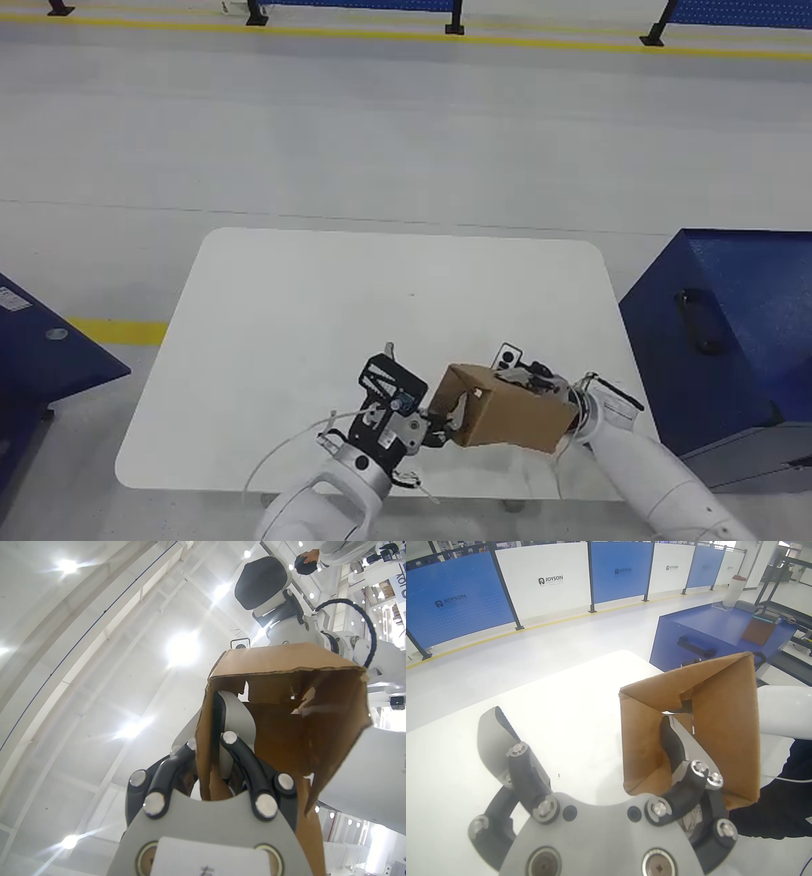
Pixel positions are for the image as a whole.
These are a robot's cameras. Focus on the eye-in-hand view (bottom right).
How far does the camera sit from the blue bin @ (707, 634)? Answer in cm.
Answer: 51.6 cm
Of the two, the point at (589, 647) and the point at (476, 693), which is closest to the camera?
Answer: The point at (476, 693)
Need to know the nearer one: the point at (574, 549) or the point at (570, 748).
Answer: The point at (570, 748)
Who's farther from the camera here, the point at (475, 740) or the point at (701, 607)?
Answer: The point at (701, 607)
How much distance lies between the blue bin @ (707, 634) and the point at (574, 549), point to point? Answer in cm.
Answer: 293.1 cm
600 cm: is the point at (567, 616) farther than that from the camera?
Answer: No
